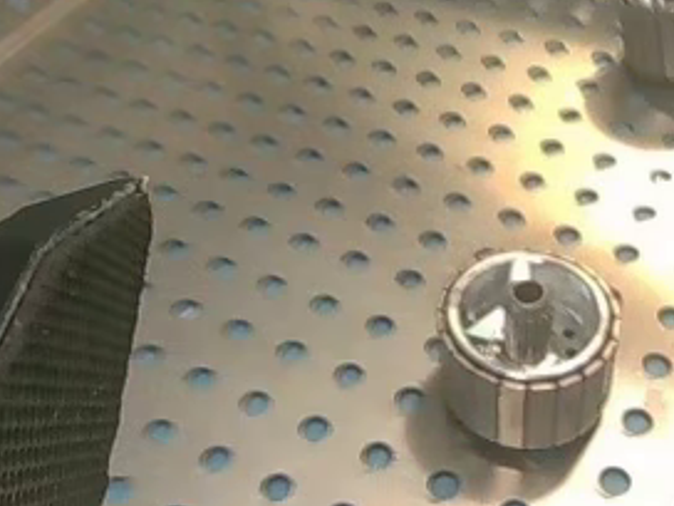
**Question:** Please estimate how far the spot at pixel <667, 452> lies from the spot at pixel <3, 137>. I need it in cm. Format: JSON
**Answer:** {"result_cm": 21.5}

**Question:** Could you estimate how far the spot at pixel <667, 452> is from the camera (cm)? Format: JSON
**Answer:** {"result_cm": 20.8}

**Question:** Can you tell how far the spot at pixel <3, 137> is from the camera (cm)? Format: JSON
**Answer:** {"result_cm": 30.8}

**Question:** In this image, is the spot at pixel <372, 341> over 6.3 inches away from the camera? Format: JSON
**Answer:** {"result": true}

